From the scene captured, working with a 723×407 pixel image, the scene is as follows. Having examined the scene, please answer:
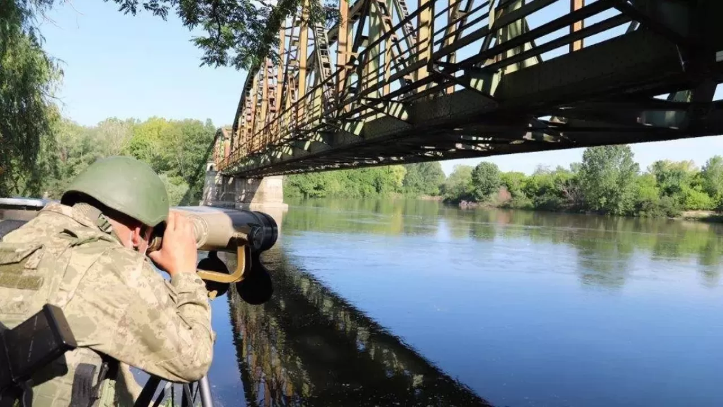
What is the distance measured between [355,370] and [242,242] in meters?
6.96

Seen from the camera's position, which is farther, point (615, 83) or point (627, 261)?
point (627, 261)

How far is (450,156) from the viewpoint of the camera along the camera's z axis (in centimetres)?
1183

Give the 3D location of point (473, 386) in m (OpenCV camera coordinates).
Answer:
(1.73, 2.83, 9.01)

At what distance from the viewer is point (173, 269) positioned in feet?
6.80

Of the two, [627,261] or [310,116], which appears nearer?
[310,116]

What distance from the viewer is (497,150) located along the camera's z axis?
1038 centimetres

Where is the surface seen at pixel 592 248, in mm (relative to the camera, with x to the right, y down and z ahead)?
(11394, 2212, 28688)

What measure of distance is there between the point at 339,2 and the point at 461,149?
12.1 feet

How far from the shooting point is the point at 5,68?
41.2 ft

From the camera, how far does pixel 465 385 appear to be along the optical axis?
9008 millimetres

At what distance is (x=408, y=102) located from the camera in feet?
28.4

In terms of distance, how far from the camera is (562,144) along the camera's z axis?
27.7 ft

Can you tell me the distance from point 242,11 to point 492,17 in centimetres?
324

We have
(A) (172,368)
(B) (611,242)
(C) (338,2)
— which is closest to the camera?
(A) (172,368)

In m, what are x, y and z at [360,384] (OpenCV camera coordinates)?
(-0.01, 2.68, 8.63)

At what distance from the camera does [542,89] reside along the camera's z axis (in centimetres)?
564

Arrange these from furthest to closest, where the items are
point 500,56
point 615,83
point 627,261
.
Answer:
1. point 627,261
2. point 500,56
3. point 615,83

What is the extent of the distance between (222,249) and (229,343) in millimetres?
8182

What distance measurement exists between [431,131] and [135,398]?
6.46 m

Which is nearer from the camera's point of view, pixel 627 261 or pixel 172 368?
pixel 172 368

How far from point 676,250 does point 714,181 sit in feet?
153

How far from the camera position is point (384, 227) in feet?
120
